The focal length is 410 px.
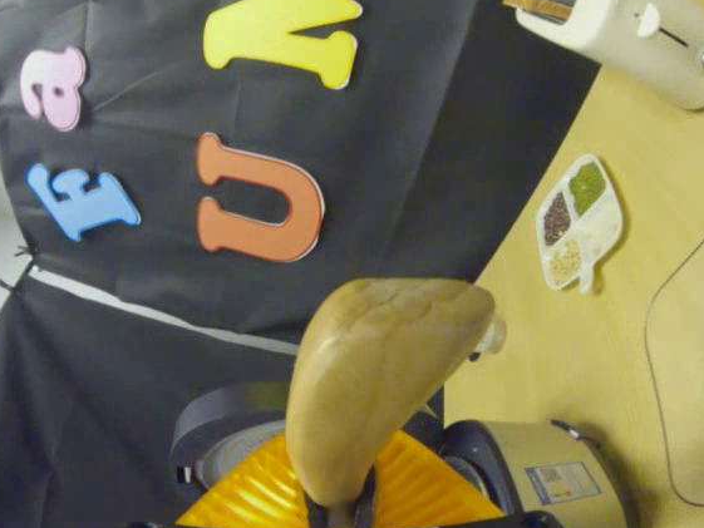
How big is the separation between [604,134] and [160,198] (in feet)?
2.959

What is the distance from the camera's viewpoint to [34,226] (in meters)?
1.006

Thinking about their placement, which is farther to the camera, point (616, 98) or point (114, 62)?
point (114, 62)

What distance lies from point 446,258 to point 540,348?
356 millimetres

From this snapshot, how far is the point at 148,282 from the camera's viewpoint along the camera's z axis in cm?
106.1

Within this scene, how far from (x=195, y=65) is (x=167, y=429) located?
3.699ft

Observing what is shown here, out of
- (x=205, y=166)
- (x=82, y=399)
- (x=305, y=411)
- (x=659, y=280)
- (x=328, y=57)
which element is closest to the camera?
(x=305, y=411)

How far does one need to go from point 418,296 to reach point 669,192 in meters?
0.408

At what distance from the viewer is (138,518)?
2.993ft

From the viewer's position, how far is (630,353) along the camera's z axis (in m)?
0.330

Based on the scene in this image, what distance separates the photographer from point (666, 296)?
0.983 ft

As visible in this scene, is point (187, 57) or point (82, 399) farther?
point (82, 399)

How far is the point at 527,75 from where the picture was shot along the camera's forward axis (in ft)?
1.811

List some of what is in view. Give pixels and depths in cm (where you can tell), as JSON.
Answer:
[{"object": "rice cooker", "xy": [546, 488], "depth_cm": 22.1}, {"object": "white toaster", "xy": [640, 30]}]

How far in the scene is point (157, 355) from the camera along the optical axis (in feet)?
3.305

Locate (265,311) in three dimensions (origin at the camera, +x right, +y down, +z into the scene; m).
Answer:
(-0.227, 0.144, 1.041)

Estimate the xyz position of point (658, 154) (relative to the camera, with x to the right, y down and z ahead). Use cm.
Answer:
(34.7, -13.6, 34.0)

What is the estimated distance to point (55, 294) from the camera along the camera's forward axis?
108.6 cm
